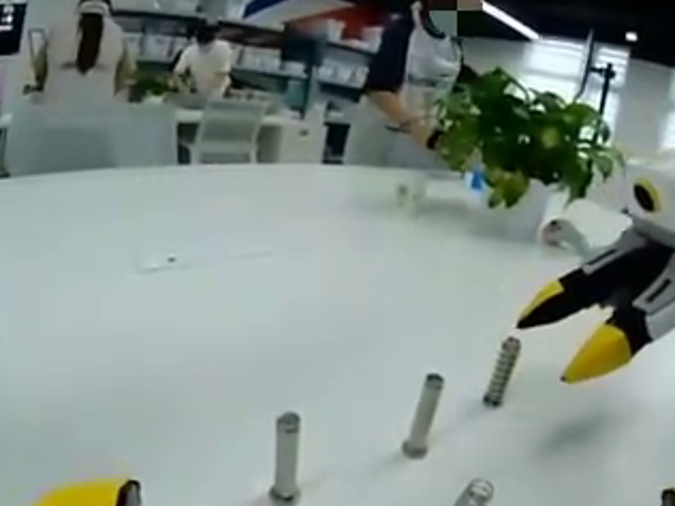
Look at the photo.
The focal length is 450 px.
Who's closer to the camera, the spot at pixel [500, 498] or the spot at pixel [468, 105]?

The spot at pixel [500, 498]

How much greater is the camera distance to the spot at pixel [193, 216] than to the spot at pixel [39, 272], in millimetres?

263 mm

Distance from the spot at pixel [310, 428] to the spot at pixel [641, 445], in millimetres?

259 mm

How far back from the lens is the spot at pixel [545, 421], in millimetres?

303 mm

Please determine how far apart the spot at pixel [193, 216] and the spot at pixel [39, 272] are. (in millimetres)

293 mm

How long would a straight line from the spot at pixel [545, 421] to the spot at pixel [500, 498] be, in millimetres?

100 mm

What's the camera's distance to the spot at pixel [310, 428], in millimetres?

279 mm

